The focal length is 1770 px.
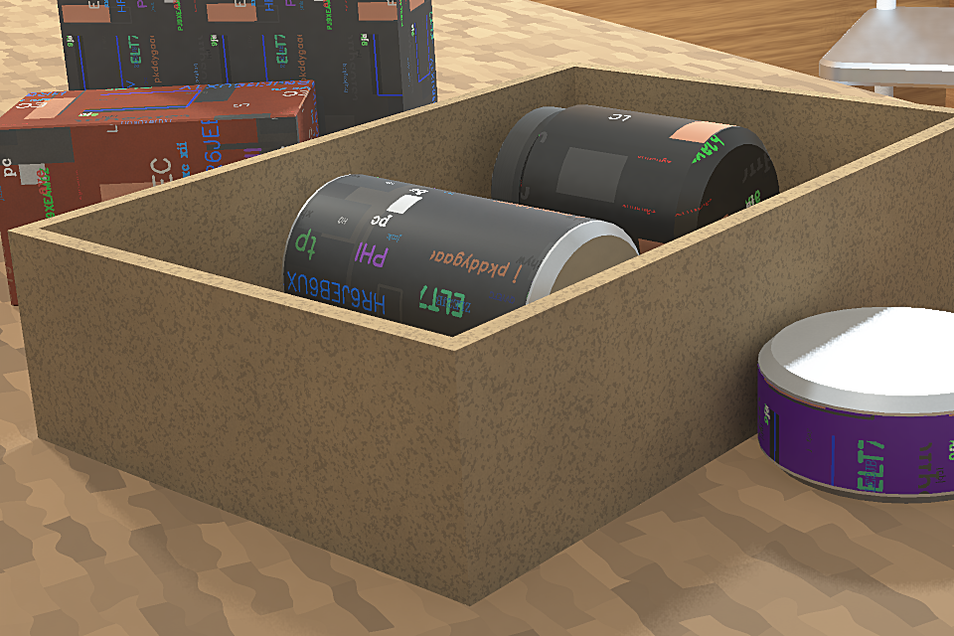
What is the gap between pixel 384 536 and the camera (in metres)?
0.501

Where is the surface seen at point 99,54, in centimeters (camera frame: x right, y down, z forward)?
(-17.6, -12.3, 82.7)

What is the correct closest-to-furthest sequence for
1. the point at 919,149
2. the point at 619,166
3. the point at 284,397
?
the point at 284,397 < the point at 919,149 < the point at 619,166

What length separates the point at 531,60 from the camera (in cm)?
117.1

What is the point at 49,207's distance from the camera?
0.731m

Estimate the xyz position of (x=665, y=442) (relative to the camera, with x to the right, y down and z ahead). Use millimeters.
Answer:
(58, 38, 543)

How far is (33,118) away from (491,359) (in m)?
0.335

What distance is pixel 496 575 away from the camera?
1.611ft

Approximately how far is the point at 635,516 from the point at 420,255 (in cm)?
12.4

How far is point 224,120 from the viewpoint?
28.22 inches

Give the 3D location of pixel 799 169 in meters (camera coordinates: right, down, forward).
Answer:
(0.131, -0.061, 0.722)

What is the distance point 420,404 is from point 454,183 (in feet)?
0.908

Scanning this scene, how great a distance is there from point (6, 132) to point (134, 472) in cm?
20.7

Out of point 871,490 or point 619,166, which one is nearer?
point 871,490

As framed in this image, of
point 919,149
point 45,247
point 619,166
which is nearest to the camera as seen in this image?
point 45,247

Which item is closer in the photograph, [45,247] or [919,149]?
[45,247]

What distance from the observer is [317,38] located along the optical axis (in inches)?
31.43

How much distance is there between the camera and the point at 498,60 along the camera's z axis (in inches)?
46.34

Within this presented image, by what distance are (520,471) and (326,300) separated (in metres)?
0.158

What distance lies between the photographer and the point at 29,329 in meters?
0.595

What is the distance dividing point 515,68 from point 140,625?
2.360ft

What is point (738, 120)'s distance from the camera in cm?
73.5
